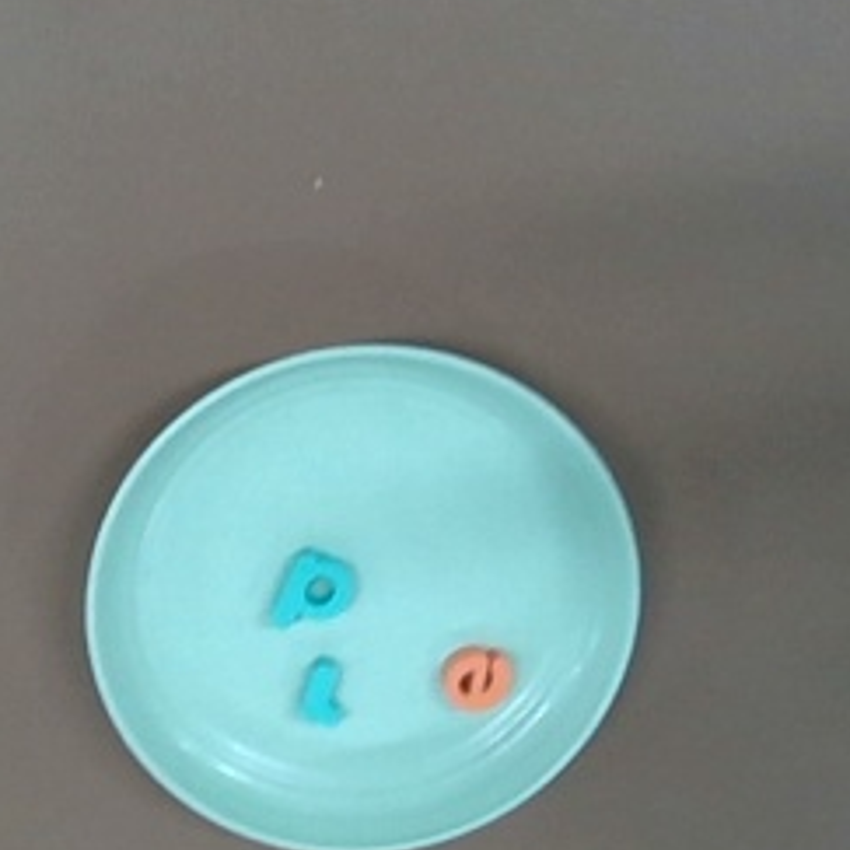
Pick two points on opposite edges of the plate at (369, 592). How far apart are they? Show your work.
Actual size ≈ 19.6 cm
Opposite edges: (89, 601), (638, 601)
Apparent size = 638 - 89 = 549 px
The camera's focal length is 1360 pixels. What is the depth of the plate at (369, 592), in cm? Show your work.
Distance from the camera = focal length × actual size / apparent size = 1360 × 19.6 / 549 = 48.6 cm
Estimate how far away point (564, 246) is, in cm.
46.7
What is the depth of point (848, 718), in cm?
53.2
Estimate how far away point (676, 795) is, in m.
0.542
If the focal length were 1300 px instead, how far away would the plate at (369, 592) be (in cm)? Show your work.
Distance from the camera = focal length × actual size / apparent size = 1300 × 19.6 / 549 = 46.4 cm
